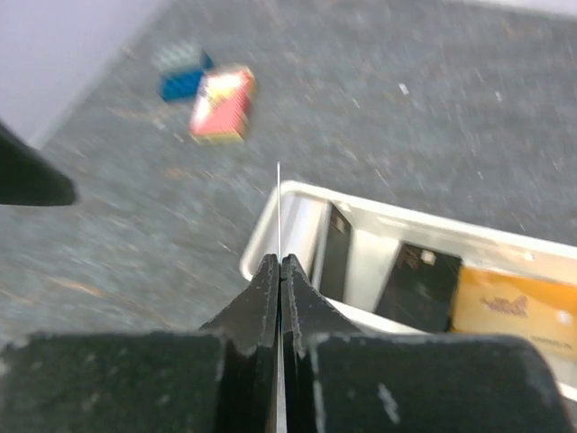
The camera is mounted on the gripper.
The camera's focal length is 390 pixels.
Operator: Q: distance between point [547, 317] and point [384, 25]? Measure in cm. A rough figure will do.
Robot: about 38 cm
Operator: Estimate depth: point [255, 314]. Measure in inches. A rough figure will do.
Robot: about 3 in
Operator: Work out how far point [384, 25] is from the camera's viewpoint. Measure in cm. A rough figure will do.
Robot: about 49 cm
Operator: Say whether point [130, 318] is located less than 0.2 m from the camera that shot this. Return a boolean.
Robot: false
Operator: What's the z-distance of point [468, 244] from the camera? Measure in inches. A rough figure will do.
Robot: about 12 in
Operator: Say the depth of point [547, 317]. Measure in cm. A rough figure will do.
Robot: about 29 cm
